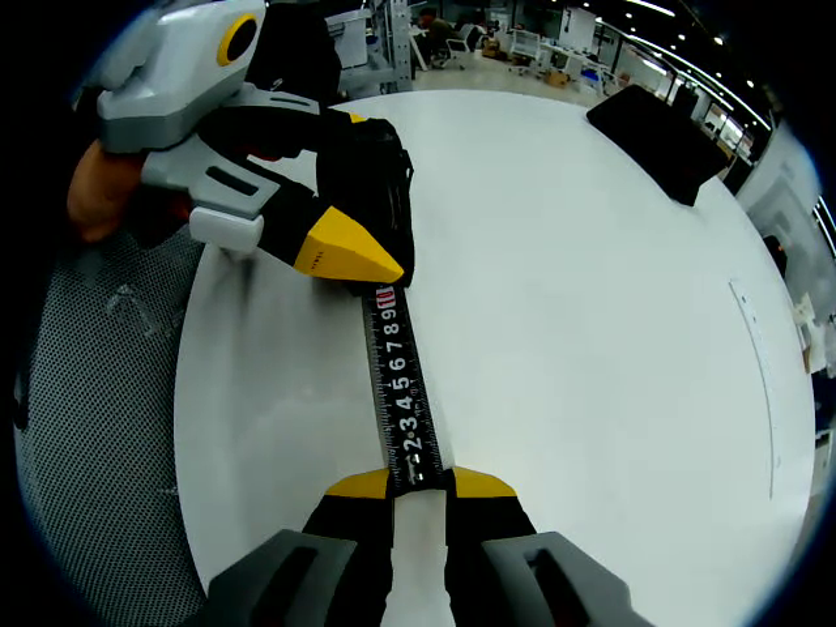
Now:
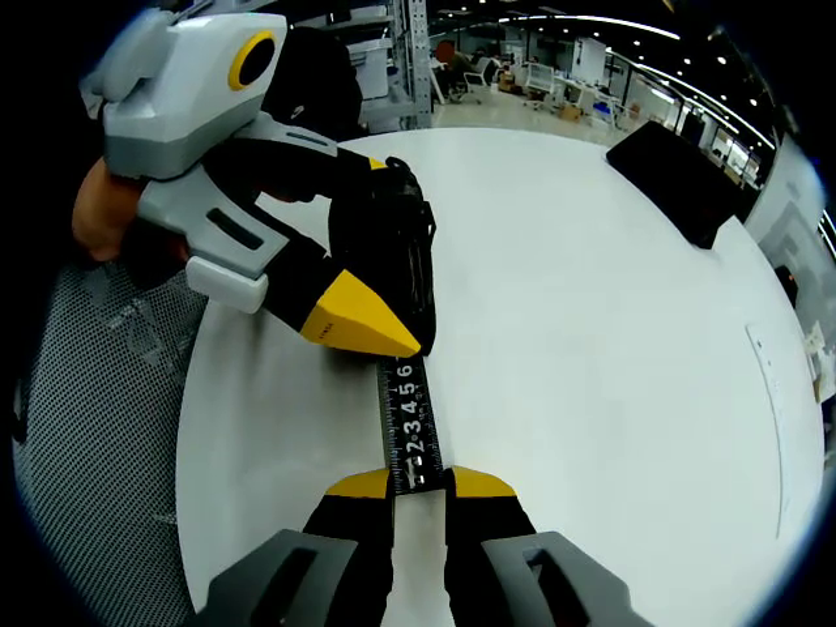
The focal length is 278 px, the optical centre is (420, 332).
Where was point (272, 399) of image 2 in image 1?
[264, 349]
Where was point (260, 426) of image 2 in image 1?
[254, 377]
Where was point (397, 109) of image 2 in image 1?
[377, 75]
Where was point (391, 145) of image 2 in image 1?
[371, 108]
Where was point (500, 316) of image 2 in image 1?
[481, 258]
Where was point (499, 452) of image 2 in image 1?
[485, 384]
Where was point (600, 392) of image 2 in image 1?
[581, 329]
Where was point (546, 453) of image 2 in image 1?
[531, 385]
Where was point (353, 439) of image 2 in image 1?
[343, 379]
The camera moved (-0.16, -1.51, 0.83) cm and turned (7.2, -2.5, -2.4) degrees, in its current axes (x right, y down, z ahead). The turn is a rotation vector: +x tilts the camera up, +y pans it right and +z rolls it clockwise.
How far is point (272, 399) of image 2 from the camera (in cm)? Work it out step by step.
Same point in image 1: (264, 349)
Lens distortion: too large to triangulate
Depth: about 15.8 cm
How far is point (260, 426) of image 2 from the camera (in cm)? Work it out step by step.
Same point in image 1: (254, 377)
Lens distortion: too large to triangulate
Depth: about 14.8 cm
